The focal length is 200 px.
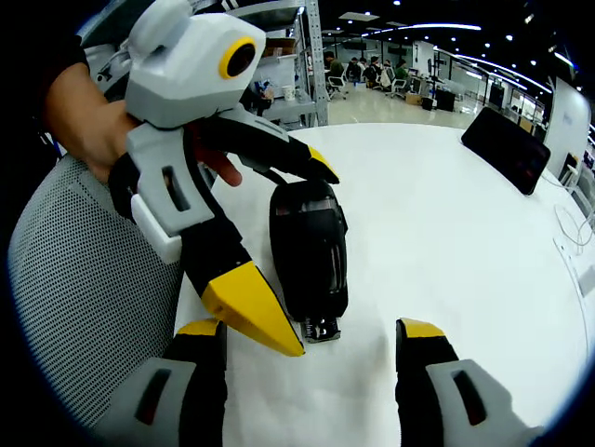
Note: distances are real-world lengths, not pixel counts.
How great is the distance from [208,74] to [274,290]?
16.7cm

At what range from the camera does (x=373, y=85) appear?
13.228 ft

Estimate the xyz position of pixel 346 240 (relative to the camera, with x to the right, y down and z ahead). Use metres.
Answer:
(0.042, 0.012, 0.197)

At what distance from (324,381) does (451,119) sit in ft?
15.509

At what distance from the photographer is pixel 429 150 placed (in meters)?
0.319

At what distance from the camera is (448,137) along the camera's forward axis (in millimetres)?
371

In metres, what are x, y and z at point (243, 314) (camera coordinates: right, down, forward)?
(-0.023, 0.031, 0.066)

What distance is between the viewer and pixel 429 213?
0.208 metres

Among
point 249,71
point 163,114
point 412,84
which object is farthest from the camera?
point 412,84

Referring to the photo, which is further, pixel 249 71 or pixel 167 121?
pixel 249 71

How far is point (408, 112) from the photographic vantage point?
2.973 m

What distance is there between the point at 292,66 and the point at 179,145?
1.119m

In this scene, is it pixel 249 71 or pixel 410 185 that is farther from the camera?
pixel 410 185

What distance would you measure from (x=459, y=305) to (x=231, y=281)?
0.186 meters

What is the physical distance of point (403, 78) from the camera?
3.416m

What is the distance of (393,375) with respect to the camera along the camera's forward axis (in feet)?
0.346

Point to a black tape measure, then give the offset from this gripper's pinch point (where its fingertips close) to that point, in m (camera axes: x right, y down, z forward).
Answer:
[309, 252], offset (-0.002, -0.049, -0.018)

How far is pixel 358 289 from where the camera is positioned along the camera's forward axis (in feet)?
0.528
